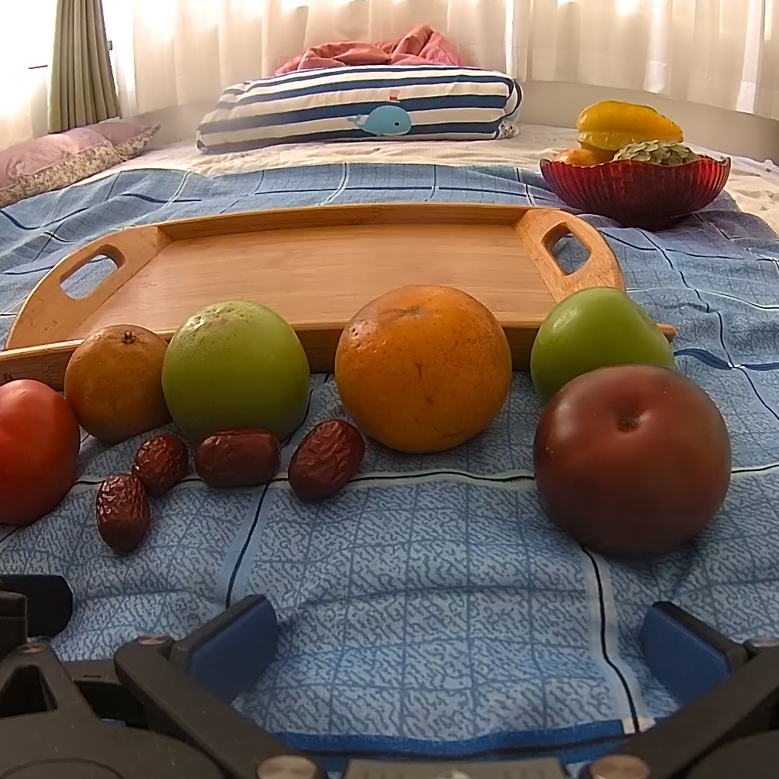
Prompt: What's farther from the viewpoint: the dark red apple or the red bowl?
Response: red bowl

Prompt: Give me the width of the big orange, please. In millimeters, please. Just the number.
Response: 64

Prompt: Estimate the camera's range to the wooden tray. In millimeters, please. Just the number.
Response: 365

